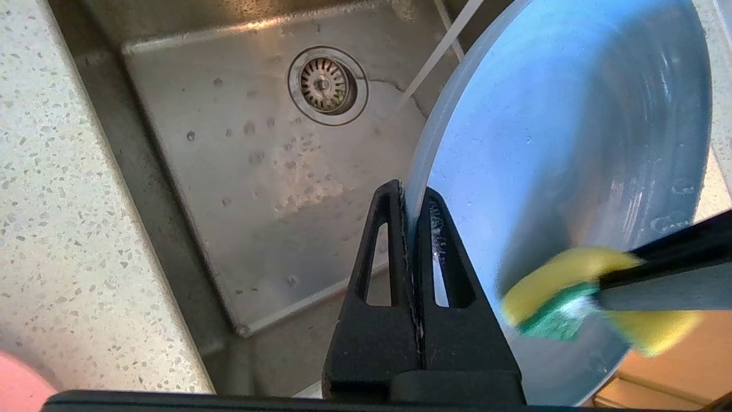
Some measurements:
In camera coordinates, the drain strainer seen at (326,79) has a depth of 53.6 centimeters.
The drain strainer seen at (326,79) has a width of 11.6 centimeters.
